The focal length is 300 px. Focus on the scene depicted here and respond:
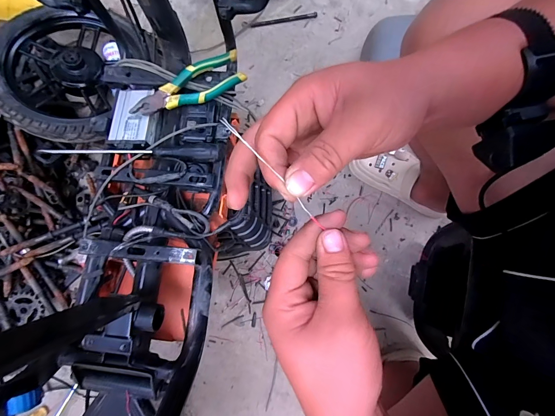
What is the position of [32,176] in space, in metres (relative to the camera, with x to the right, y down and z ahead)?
(-0.591, -0.077, 0.717)

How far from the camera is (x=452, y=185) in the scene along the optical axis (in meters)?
0.406

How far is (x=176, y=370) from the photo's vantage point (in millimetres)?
410

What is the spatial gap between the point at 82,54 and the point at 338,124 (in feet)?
2.738

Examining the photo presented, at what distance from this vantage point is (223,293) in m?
0.733

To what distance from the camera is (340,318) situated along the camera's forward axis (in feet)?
0.581

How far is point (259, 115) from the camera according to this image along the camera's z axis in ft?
2.632

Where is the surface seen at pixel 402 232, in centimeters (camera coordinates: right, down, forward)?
(30.9, 6.0, 73.8)

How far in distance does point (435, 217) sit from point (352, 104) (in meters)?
0.672

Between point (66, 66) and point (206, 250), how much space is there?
61.5 cm

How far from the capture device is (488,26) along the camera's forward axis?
21.3 cm

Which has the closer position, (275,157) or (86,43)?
(275,157)

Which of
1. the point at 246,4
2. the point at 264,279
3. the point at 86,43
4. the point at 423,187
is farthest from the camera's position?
the point at 86,43

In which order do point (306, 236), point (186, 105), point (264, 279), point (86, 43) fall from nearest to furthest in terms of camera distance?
point (306, 236), point (186, 105), point (264, 279), point (86, 43)

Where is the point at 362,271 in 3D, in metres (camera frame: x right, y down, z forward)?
(0.061, 0.045, 0.212)

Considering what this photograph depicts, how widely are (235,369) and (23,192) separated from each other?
66.2 centimetres

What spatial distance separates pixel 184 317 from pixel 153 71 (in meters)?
0.424

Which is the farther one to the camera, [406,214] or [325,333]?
[406,214]

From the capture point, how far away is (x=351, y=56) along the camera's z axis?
2.731ft

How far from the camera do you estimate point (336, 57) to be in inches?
32.66

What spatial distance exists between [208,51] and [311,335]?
34.65 inches
